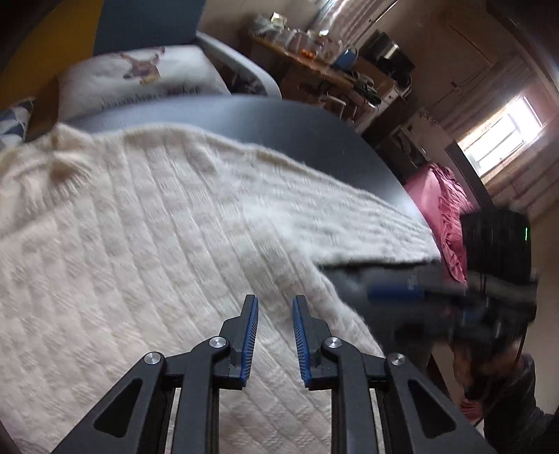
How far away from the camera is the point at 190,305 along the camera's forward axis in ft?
0.41

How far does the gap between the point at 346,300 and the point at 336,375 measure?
155 millimetres

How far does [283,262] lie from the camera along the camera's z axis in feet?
0.56

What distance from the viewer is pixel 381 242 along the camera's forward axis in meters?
0.28

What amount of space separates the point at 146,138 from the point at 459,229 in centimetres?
122.3

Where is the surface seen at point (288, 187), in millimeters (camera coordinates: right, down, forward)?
(15, -61, 232)

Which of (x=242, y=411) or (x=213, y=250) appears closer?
(x=242, y=411)

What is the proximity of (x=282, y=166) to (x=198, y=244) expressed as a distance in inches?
5.61

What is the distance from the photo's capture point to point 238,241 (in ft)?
0.54

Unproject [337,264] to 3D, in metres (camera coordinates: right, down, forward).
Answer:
(0.066, 0.023, 0.221)

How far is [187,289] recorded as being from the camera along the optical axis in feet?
0.43

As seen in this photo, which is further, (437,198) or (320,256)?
(437,198)

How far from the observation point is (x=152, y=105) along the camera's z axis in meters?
0.21

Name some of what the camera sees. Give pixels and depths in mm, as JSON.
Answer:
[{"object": "pink ruffled cloth", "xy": [444, 217], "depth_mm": 842}, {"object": "sweater", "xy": [157, 251], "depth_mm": 131}, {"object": "deer-print cushion", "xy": [140, 80], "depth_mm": 339}]

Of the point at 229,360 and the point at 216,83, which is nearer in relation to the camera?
the point at 229,360

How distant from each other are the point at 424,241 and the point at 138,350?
50.0cm

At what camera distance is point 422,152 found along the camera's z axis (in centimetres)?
197.3

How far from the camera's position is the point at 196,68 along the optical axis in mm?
439
